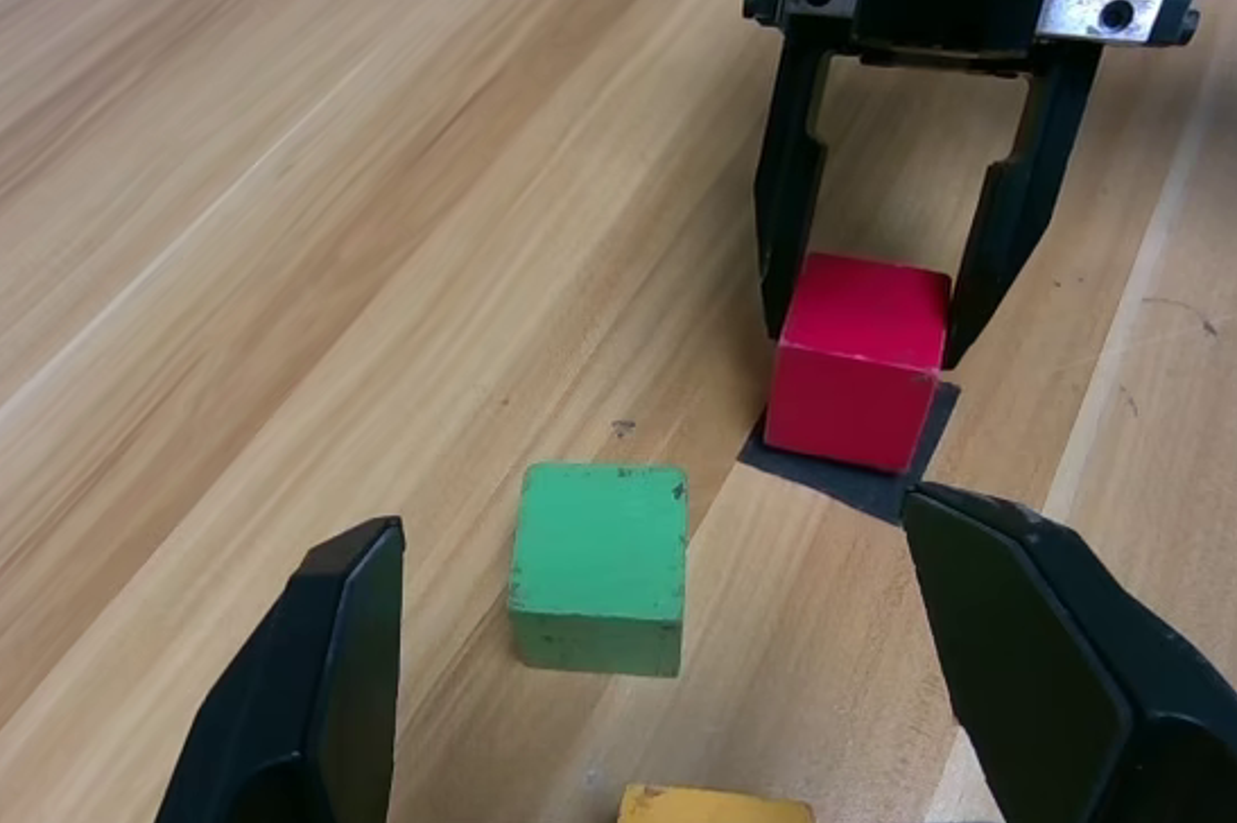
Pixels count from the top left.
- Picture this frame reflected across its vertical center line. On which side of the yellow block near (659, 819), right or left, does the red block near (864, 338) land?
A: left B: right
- A
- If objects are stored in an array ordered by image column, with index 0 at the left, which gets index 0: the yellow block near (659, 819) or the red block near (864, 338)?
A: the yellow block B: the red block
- A
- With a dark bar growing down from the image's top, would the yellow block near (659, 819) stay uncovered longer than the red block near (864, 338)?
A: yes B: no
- A
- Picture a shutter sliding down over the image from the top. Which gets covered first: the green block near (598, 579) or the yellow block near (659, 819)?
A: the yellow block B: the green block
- B
